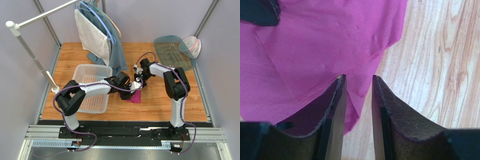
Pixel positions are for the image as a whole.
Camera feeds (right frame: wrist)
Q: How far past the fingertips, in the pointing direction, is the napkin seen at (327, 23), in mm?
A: 45
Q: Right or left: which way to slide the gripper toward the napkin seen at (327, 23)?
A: left
